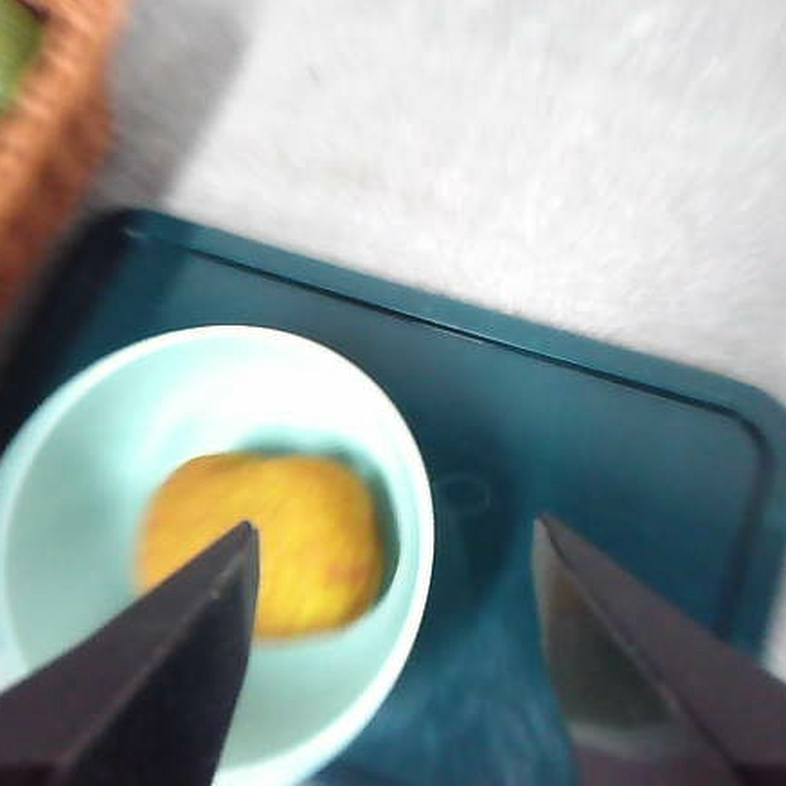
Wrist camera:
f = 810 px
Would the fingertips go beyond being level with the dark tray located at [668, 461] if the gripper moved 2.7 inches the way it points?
Nope
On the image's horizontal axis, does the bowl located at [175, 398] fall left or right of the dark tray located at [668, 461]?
Left
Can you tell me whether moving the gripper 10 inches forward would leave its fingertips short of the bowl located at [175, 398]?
Nope
